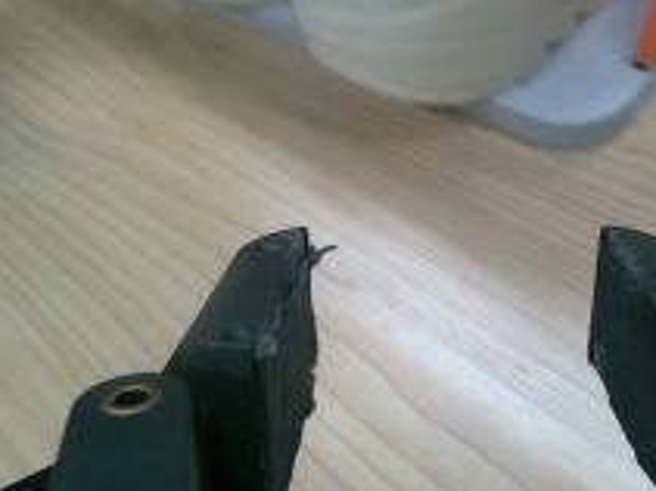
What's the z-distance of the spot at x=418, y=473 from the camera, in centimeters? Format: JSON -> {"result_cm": 17.2}
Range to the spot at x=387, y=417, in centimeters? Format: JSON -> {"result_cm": 18.3}
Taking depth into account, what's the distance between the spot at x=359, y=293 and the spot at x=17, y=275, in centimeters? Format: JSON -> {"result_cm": 13.3}
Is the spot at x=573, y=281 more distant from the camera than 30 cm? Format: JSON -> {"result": false}
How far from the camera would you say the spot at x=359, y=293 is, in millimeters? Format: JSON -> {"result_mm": 206}
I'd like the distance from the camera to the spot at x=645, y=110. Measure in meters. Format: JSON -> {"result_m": 0.205}
